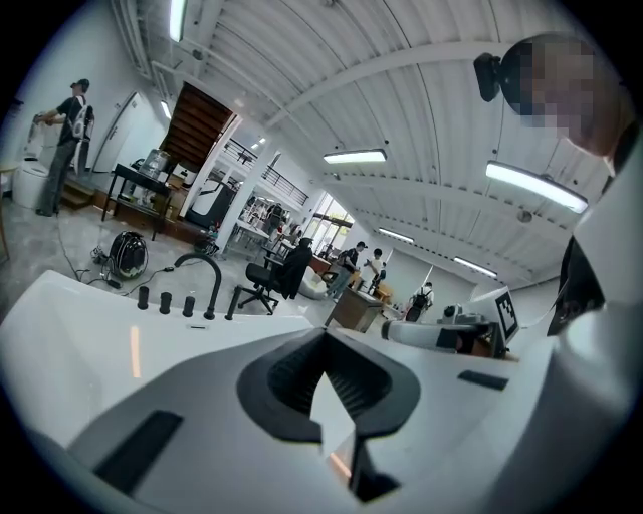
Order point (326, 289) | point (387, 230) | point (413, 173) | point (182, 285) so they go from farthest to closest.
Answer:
1. point (387, 230)
2. point (326, 289)
3. point (413, 173)
4. point (182, 285)

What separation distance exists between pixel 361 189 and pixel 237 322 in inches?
138.93

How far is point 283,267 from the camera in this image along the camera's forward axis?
1888 mm

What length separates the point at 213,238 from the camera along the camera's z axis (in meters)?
2.405

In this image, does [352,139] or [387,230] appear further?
[387,230]

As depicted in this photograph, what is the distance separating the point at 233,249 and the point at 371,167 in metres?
3.004

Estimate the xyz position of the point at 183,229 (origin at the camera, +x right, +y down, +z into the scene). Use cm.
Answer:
(-237.2, -43.2, 204.4)

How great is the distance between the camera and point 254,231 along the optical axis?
277.1 cm

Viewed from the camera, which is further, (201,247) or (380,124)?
(201,247)

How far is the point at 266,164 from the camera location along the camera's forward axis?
262.6 cm

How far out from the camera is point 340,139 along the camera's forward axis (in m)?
2.074

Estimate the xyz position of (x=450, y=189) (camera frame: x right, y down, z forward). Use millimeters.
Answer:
(1883, -956, 1712)

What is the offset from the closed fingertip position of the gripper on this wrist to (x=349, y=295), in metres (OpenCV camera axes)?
(0.386, 0.539, 1.996)

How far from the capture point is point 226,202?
2.690 m

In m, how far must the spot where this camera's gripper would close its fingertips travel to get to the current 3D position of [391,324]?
0.074

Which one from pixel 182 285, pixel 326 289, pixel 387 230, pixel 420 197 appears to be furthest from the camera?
pixel 387 230

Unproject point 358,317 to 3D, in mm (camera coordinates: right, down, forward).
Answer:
(509, 886, 1988)

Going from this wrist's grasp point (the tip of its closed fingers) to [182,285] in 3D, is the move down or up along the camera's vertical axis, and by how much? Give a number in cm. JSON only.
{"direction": "down", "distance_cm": 28.3}

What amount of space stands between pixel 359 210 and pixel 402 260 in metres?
2.153

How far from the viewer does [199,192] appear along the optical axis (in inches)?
92.71

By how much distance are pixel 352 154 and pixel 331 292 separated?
3000 millimetres

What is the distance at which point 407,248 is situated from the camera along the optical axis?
443.4 cm

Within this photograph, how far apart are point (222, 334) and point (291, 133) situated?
3229 millimetres

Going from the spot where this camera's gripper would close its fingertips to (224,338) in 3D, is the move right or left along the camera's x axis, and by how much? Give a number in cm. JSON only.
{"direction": "left", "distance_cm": 45.5}

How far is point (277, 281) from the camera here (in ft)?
5.799

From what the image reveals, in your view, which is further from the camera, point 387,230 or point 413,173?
point 387,230

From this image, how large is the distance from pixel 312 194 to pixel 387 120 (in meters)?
4.136
